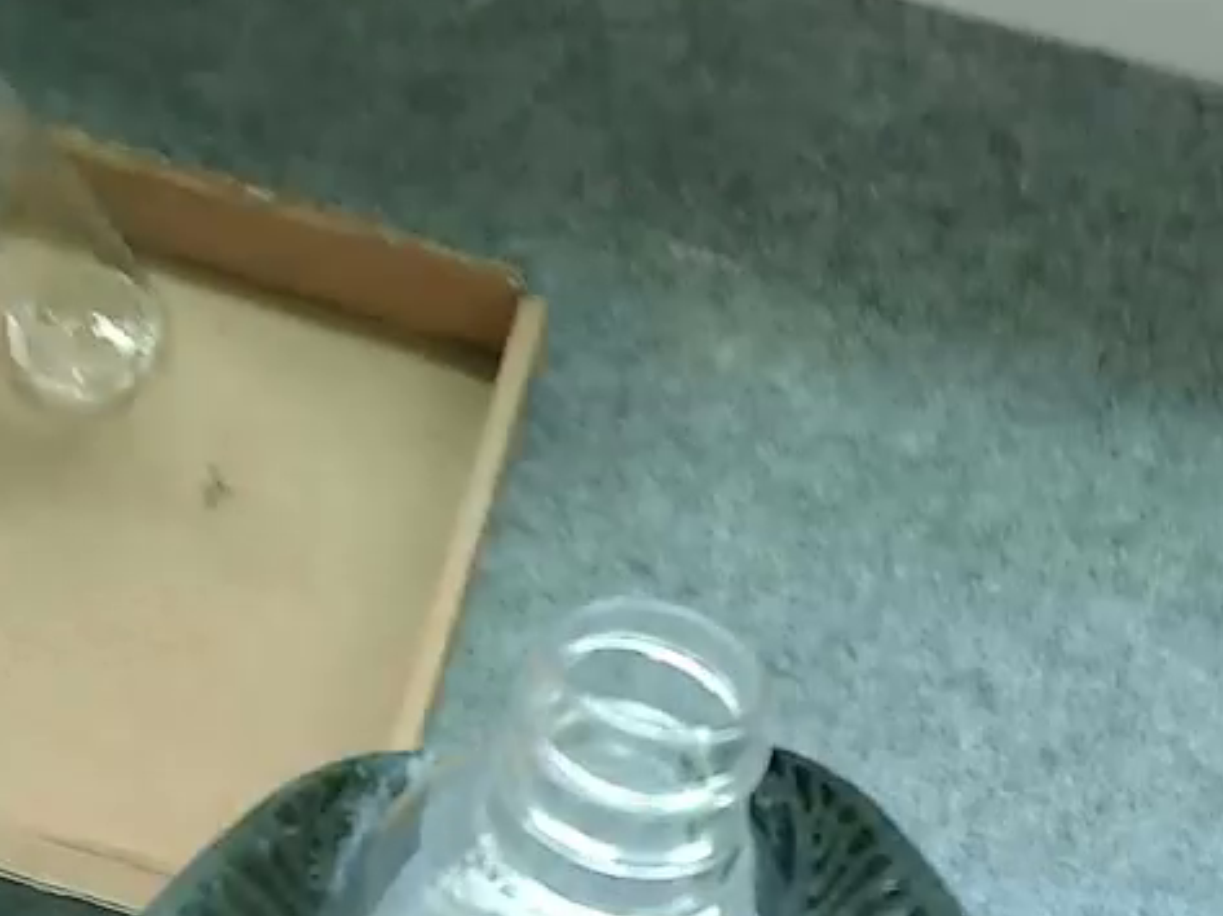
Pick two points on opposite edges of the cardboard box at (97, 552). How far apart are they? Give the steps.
Physical size ~ 16.3 cm
Endpoints: (2, 867), (211, 176)
Size in pixels = sqrt((211 - 2)**2 + (867 - 176)**2) = 722 px
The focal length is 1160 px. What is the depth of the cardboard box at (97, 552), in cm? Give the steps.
Depth = focal length * physical size / size in pixels = 1160 * 16.3 / 722 = 26.2 cm
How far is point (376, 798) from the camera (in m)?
0.111
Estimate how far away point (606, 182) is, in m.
0.325
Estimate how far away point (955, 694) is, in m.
0.302
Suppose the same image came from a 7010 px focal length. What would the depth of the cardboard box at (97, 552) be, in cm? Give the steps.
Depth = focal length * physical size / size in pixels = 7010 * 16.3 / 722 = 158.3 cm
